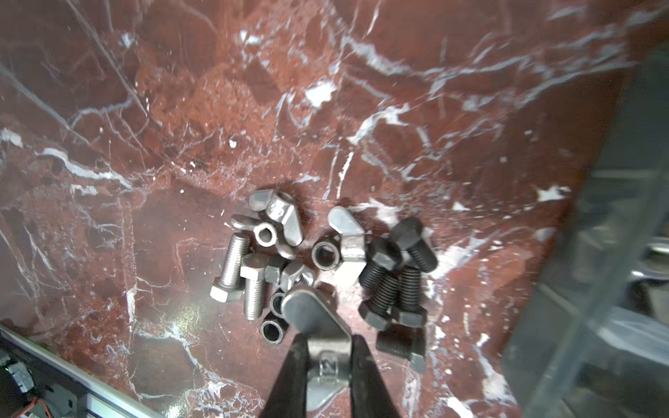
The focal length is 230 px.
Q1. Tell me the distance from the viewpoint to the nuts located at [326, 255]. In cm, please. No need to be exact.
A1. ~18 centimeters.

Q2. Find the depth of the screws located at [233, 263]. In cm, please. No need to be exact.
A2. ~19 centimeters.

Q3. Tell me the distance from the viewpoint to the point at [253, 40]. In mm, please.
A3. ~171 millimeters.

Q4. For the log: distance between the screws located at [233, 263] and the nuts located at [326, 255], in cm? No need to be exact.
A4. ~7 centimeters.

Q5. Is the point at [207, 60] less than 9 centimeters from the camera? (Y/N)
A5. N.

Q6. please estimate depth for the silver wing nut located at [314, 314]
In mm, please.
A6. ~90 millimeters.

